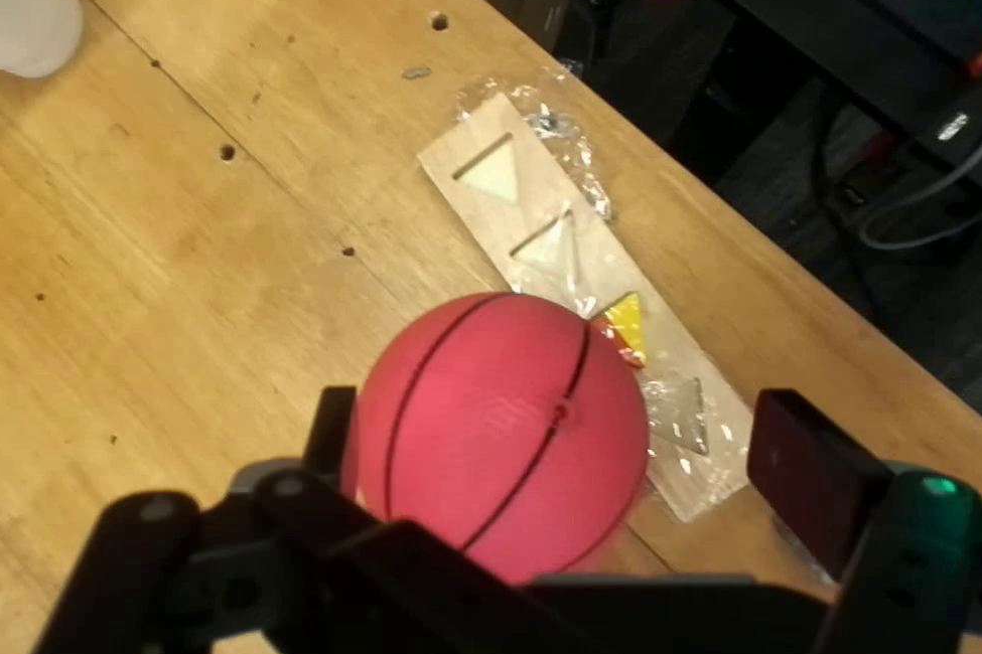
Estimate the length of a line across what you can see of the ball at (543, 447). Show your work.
True size ≈ 10.8 cm
Edge pixels: (373, 364), (637, 494)
Size in pixels = √((637 − 373)² + (494 − 364)²) = 294 px
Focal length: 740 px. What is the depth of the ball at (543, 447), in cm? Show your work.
Depth = focal length × true size / size in pixels = 740 × 10.8 / 294 = 27.2 cm
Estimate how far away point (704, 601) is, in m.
0.093
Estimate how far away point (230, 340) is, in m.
0.393
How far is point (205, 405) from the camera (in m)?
0.392
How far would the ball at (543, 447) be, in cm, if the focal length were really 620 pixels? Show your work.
Depth = focal length × true size / size in pixels = 620 × 10.8 / 294 = 22.8 cm
